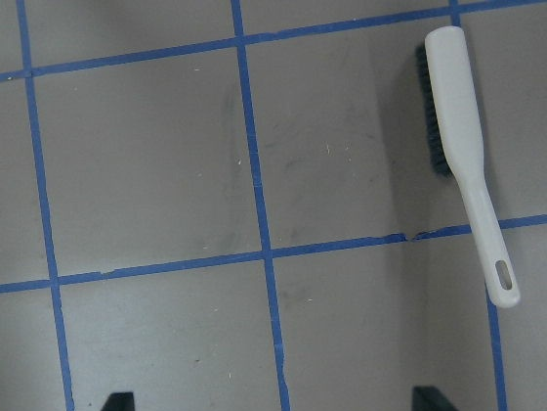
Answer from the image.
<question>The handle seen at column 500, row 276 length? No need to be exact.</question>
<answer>124 millimetres.</answer>
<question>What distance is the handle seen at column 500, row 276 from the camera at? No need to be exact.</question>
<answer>413 millimetres.</answer>
